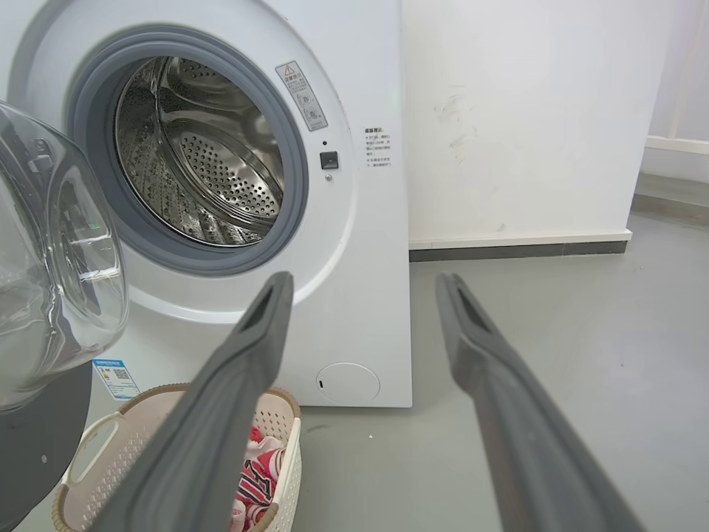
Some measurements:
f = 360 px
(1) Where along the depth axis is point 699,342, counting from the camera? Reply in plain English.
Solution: It's roughly 755 mm from the lens.
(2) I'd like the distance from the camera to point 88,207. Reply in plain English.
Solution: It's about 388 mm away.
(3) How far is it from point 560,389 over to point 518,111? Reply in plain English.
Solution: Approximately 683 mm.
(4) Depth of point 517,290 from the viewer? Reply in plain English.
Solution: Approximately 1001 mm.
